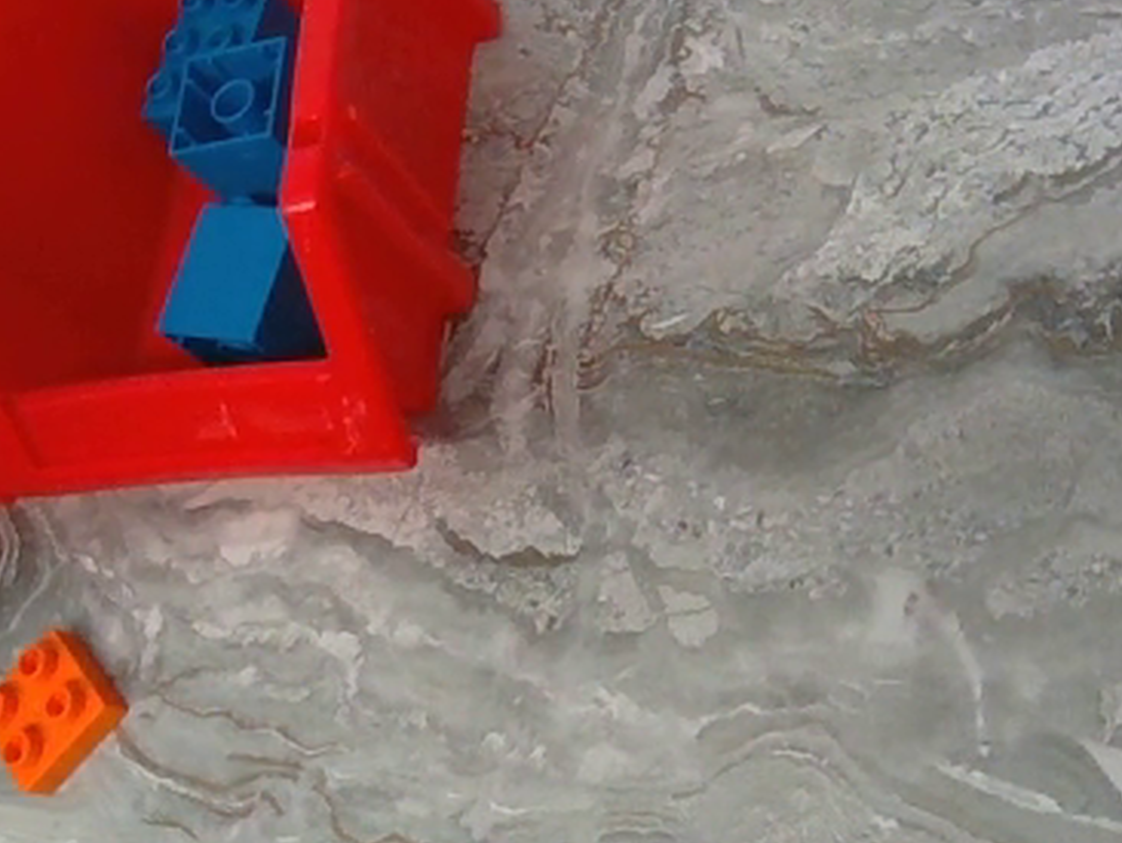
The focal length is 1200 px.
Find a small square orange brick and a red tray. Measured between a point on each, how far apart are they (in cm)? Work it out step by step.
Small square orange brick: pixel (47, 715), depth ≈ 30.7 cm
Red tray: pixel (4, 216), depth ≈ 30.7 cm
Difference in the image plane ≈ 13.0 cm
Depth difference = 30.7 − 30.7 = 0.0 cm
Straight-line distance = √(difference in the image plane² + depth difference²) = √(13.0² + 0.0²) = 13.0 cm
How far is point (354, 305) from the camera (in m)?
0.261
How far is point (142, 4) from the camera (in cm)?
36.2
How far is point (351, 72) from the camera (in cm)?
27.1
